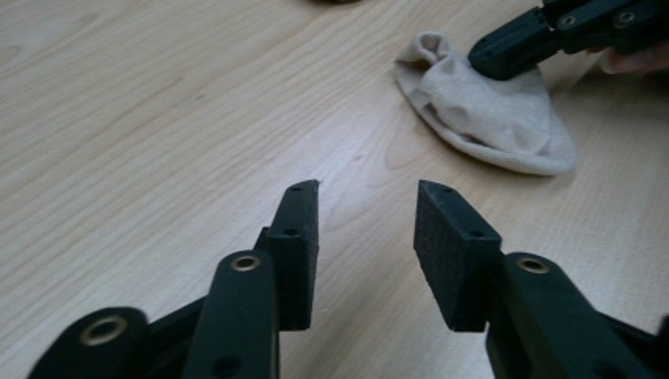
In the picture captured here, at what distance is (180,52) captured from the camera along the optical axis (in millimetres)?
212

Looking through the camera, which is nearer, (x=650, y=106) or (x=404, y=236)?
(x=404, y=236)

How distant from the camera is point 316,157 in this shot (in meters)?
0.173

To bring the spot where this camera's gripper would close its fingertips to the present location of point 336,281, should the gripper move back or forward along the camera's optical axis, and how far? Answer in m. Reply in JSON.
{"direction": "forward", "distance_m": 0.026}

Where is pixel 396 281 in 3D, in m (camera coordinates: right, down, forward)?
(0.025, 0.038, 0.140)

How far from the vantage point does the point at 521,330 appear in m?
0.058

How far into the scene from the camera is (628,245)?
15.5 centimetres

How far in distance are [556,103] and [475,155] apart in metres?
0.079

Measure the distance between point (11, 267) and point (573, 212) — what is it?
0.246m

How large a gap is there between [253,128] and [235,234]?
0.061 meters

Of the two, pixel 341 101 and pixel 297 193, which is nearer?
pixel 297 193

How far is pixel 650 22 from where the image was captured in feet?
0.485

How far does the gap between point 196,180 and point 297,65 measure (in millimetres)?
97

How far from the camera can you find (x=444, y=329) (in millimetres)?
131

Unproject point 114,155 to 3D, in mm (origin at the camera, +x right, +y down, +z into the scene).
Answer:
(-108, -17, 167)

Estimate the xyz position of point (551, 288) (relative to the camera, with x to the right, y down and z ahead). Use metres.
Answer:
(0.039, 0.018, 0.061)

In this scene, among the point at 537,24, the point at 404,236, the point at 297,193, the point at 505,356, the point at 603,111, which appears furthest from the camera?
the point at 603,111

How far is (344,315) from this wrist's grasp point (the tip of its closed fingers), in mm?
45

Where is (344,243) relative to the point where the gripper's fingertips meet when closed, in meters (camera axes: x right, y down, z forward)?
(-0.005, 0.016, 0.035)

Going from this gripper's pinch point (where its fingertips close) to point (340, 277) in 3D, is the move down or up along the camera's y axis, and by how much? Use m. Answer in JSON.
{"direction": "down", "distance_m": 0.028}

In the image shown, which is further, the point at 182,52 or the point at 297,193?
the point at 182,52

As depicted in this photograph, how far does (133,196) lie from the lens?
156mm

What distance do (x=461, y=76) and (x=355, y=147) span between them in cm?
7.0

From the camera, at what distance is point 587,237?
0.156m

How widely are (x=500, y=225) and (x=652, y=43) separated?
0.109m

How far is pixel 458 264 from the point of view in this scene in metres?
0.075

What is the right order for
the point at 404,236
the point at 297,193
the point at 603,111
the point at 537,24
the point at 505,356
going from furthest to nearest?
the point at 603,111, the point at 537,24, the point at 404,236, the point at 297,193, the point at 505,356
